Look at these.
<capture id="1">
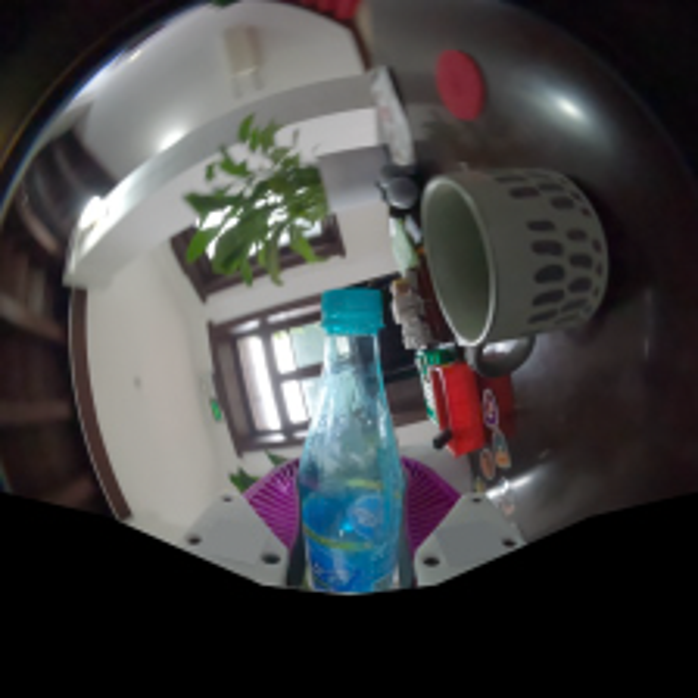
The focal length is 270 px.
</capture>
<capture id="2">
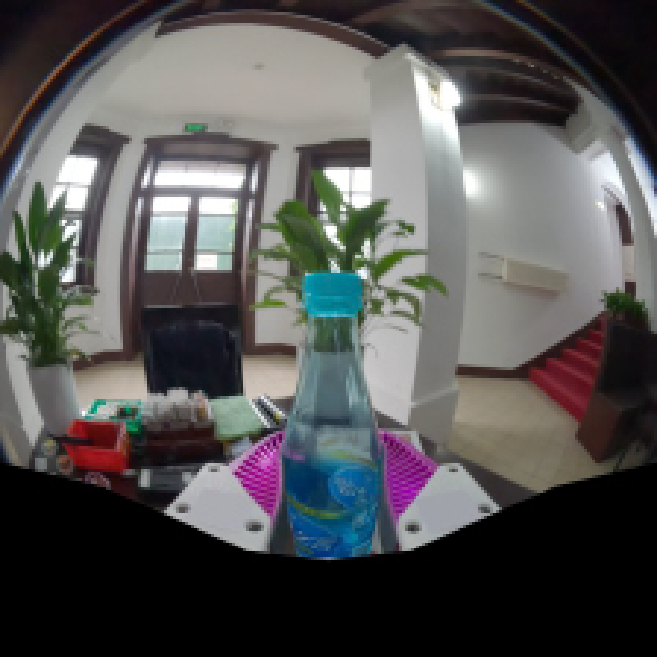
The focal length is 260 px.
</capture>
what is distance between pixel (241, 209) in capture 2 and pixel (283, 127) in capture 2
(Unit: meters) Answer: Roughly 1.40m.
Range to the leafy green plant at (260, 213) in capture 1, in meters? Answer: It's about 0.56m away.
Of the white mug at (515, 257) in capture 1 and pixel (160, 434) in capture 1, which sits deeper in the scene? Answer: That's pixel (160, 434) in capture 1.
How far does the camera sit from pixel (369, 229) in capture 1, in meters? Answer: Roughly 3.25m.
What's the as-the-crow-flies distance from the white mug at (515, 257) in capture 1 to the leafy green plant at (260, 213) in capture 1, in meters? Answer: Around 0.61m, point to point.
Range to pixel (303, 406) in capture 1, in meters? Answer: Roughly 3.81m from the viewpoint.
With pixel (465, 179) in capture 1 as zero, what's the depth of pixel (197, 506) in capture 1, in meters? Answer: It's 2.56m deeper.
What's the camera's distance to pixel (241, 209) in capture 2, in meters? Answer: Maybe 3.21m.
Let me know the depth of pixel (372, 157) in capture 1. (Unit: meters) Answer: 0.50m, roughly.
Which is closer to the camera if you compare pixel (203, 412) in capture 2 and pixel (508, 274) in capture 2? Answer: That would be pixel (203, 412) in capture 2.
